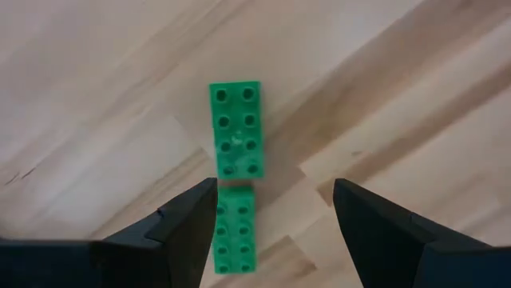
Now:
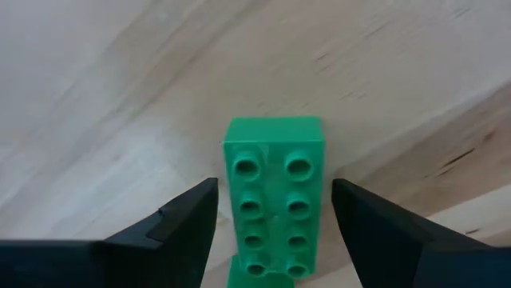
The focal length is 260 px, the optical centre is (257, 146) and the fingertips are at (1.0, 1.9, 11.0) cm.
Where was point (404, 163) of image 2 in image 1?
[308, 108]
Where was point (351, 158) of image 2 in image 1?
[278, 107]
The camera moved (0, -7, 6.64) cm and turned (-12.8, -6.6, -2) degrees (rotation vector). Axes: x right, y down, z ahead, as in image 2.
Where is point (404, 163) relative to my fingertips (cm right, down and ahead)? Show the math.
Match in image 1: (308, 108)
Lens distortion: small
Corrected for the turn = (308, 108) rotated by (12.8, 6.6, 2) degrees = (347, 46)
Disparity in y = 46 - 163 = -117 px
Pixels from centre = 46 - 146 = -100 px
Depth = (focal length * move down - pixels from centre * move ahead) / disparity = (260 * (-7) - (-100) * 6.64) / (-117) = (-1820 - (-664)) / (-117) = -1156 / (-117) = 9.9 cm
Right of the camera = (x - centre x) * depth / focal length = (404 - 257) * 9.9 / 260 = 5.6 cm
Down from the camera = (y - centre y) * depth / focal length = (163 - 146) * 9.9 / 260 = 0.6 cm
Offset = (right, down, depth) - fingertips = (5.6, 0.6, 9.9) - (1.0, 1.9, 11.0) = (4.6, -1.3, -1.1) cm
Between the fingers? maybe
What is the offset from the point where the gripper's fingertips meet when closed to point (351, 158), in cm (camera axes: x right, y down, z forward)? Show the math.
Match in image 1: (278, 107)
Lens distortion: small
Corrected for the turn = (278, 107) rotated by (12.8, 6.6, 2) degrees = (314, 45)
Disparity in y = 45 - 158 = -113 px
Pixels from centre = 45 - 146 = -101 px
Depth = (focal length * move down - pixels from centre * move ahead) / disparity = (260 * (-7) - (-101) * 6.64) / (-113) = (-1820 - (-670.64)) / (-113) = -1149.36 / (-113) = 10.2 cm
Right of the camera = (x - centre x) * depth / focal length = (351 - 257) * 10.2 / 260 = 3.7 cm
Down from the camera = (y - centre y) * depth / focal length = (158 - 146) * 10.2 / 260 = 0.5 cm
Offset = (right, down, depth) - fingertips = (3.7, 0.5, 10.2) - (1.0, 1.9, 11.0) = (2.7, -1.4, -0.8) cm
Between the fingers? maybe
